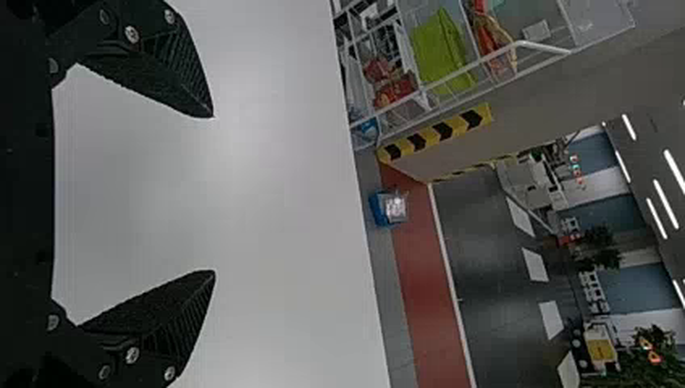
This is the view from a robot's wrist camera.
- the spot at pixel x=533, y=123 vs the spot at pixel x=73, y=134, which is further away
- the spot at pixel x=533, y=123
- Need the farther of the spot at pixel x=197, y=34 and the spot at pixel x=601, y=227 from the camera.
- the spot at pixel x=601, y=227
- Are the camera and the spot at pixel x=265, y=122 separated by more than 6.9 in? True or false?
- true
